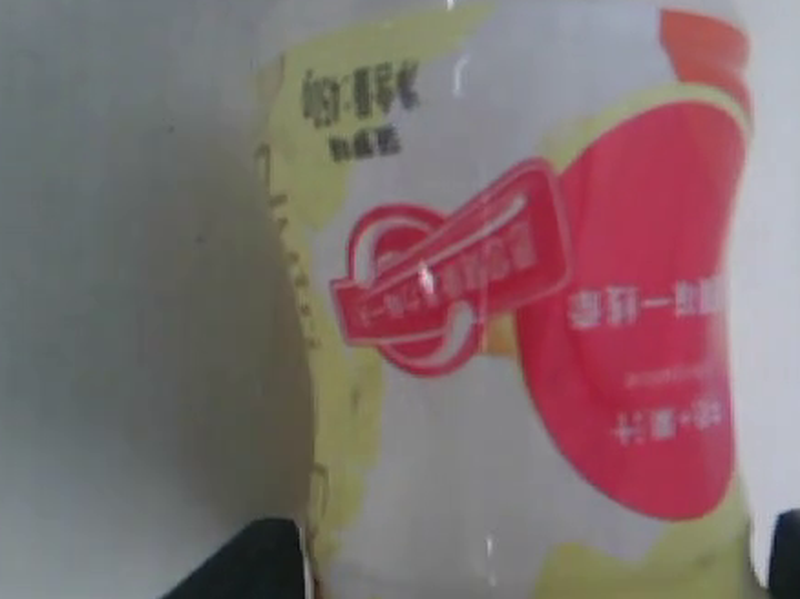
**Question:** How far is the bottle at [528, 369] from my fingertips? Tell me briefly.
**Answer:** Around 3.9cm to the bottle at [528, 369].

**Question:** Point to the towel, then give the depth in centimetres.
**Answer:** This photo doesn't show any towel.

